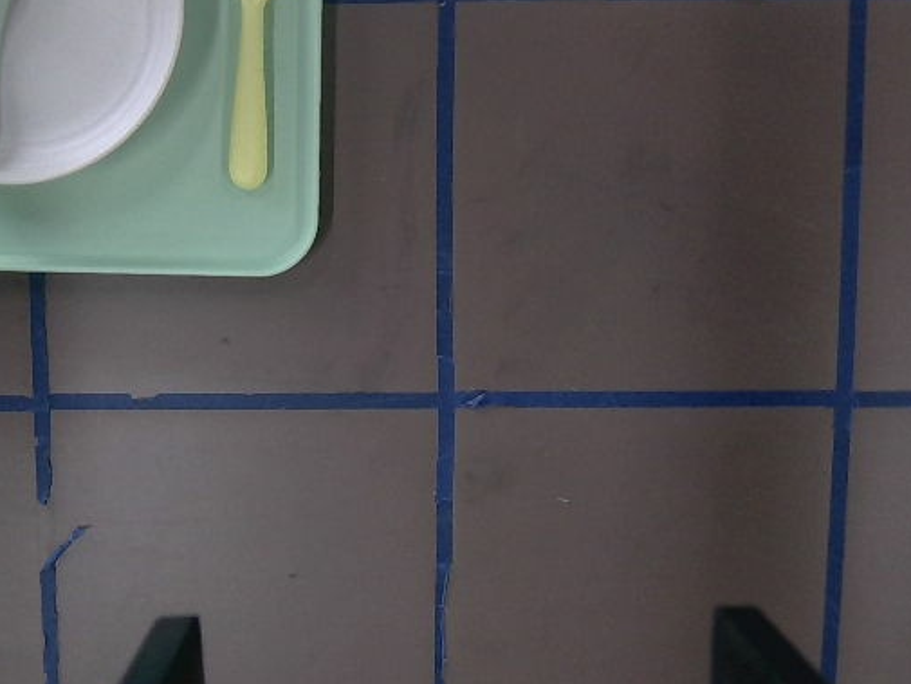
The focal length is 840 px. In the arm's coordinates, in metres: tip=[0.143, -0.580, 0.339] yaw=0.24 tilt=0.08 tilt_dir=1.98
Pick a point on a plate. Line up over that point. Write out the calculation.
Plate: at (91, 46)
Where the gripper would land: (423, 412)
Error right in the image ~ -0.188 m
Error up in the image ~ 0.218 m
Image right, in the arm's axes = (cos(yaw), sin(yaw)) = (cos(0.24), sin(0.24)) = (0.971, 0.238)
Image up, in the arm's axes = (-sin(yaw), cos(yaw)) = (-0.238, 0.971)
Move = error right * image right + error up * image up = -0.188 * (0.971, 0.238) + 0.218 * (-0.238, 0.971) = (-0.234, 0.167) m
New position = tip + move = (0.143, -0.580) + (-0.234, 0.167) = (-0.091, -0.413) m
Distance to move = sqrt((-0.234)**2 + 0.167**2) = 0.287 m
Lined up already (within 0.02 m)? 0.287 >= 0.02, so no
